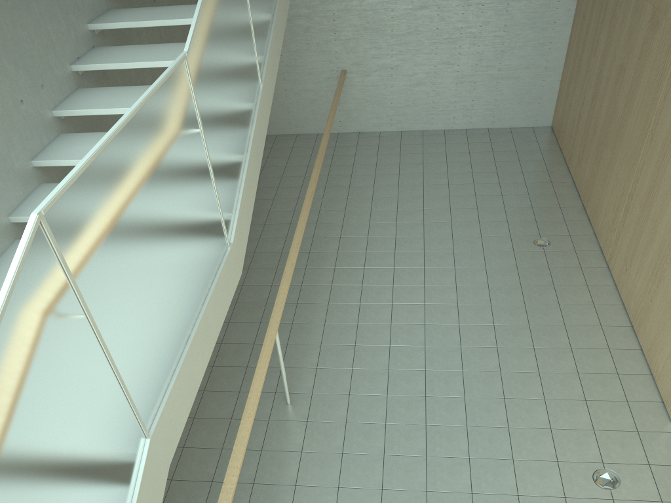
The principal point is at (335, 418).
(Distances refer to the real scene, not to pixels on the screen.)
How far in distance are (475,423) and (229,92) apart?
288cm

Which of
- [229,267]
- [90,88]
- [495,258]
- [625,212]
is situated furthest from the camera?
[495,258]

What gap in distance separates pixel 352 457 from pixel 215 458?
109 cm

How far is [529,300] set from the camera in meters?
5.48

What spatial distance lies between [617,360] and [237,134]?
3.58 meters

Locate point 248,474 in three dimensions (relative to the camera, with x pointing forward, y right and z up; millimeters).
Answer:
(4263, -665, -432)

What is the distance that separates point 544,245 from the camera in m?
6.12

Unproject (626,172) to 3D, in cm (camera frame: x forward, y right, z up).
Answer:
(537, 280, 237)

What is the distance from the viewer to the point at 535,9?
285 inches

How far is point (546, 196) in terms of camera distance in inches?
270

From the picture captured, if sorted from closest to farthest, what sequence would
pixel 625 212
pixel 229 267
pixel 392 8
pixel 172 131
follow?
pixel 172 131, pixel 229 267, pixel 625 212, pixel 392 8

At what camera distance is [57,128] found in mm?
4170

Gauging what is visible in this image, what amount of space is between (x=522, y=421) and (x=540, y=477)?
1.82ft

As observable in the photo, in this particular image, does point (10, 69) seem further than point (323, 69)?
No

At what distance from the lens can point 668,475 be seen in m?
4.01

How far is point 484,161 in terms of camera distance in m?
7.62

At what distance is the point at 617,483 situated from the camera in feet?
13.1

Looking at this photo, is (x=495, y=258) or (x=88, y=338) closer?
(x=88, y=338)

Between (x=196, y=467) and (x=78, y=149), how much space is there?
2.45 metres

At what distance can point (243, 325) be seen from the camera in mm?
5515

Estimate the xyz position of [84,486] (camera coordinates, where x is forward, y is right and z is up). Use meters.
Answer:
(1.91, -0.86, -0.23)

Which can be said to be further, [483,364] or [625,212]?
[625,212]

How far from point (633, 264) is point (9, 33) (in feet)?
17.1
